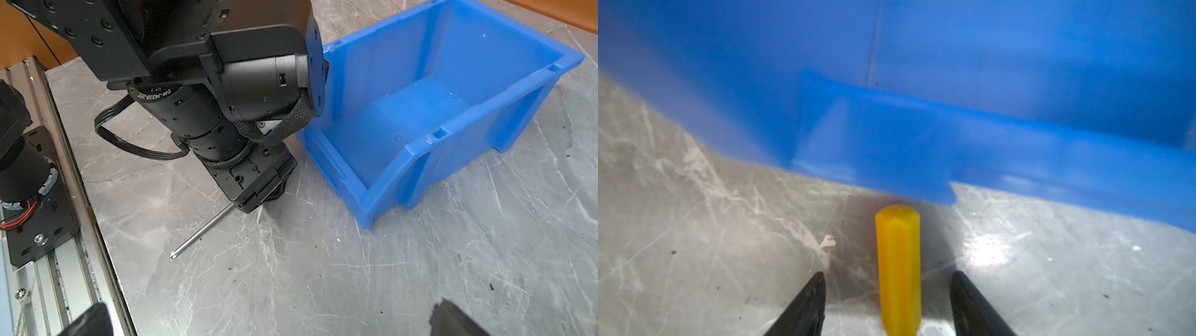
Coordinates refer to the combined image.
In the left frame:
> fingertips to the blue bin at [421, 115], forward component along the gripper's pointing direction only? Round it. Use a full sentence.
For the fingertips to be even with the blue bin at [421, 115], the arm must advance 32 cm.
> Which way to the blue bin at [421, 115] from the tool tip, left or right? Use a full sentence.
To bring the tool in line with the blue bin at [421, 115], nudge it right.
